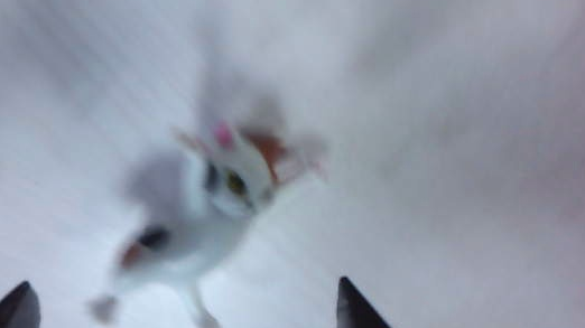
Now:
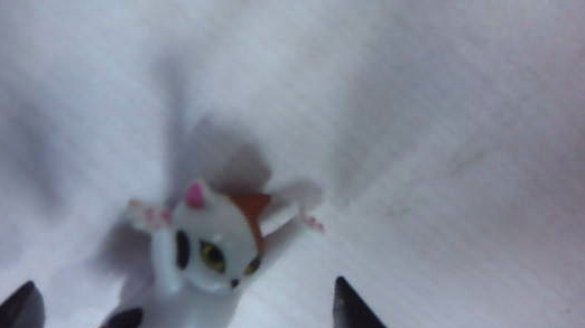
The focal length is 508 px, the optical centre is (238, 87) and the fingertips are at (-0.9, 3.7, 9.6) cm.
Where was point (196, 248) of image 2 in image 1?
[222, 175]
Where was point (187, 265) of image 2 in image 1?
[213, 188]
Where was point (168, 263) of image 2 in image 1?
[197, 184]
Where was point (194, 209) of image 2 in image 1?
[222, 144]
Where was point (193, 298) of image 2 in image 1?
[213, 219]
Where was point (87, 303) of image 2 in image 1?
[108, 225]
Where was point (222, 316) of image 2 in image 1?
[234, 239]
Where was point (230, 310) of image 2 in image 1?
[240, 237]
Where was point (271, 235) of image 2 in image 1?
[281, 179]
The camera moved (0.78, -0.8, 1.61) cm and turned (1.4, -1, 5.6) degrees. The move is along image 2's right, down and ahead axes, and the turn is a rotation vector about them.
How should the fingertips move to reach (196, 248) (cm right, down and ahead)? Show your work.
Same point in image 1: (222, 175)
Lens distortion: small
Corrected for the turn = (222, 175) rotated by (-1.4, 1, -5.6) degrees = (240, 189)
Disparity in y = 189 - 248 = -59 px
Pixels from centre = 189 - 87 = 102 px
Depth = (focal length * move down - pixels from centre * move ahead) / disparity = (508 * (-0.8) - 102 * 1.61) / (-59) = (-406.4 - 164.22) / (-59) = -570.62 / (-59) = 9.7 cm
Right of the camera = (x - centre x) * depth / focal length = (196 - 238) * 9.7 / 508 = -0.8 cm
Down from the camera = (y - centre y) * depth / focal length = (248 - 87) * 9.7 / 508 = 3.1 cm
Offset = (right, down, depth) - fingertips = (-0.8, 3.1, 9.7) - (-0.9, 3.7, 9.6) = (0.1, -0.6, 0.1) cm
Would the fingertips close on that exact spot? yes
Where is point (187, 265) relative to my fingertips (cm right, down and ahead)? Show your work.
Same point in image 1: (213, 188)
Lens distortion: small
Corrected for the turn = (213, 188) rotated by (-1.4, 1, -5.6) degrees = (232, 202)
Disparity in y = 202 - 265 = -63 px
Pixels from centre = 202 - 87 = 115 px
Depth = (focal length * move down - pixels from centre * move ahead) / disparity = (508 * (-0.8) - 115 * 1.61) / (-63) = (-406.4 - 185.15) / (-63) = -591.55 / (-63) = 9.4 cm
Right of the camera = (x - centre x) * depth / focal length = (187 - 238) * 9.4 / 508 = -0.9 cm
Down from the camera = (y - centre y) * depth / focal length = (265 - 87) * 9.4 / 508 = 3.3 cm
Offset = (right, down, depth) - fingertips = (-0.9, 3.3, 9.4) - (-0.9, 3.7, 9.6) = (0.0, -0.4, -0.2) cm
Would the fingertips close on that exact spot? yes
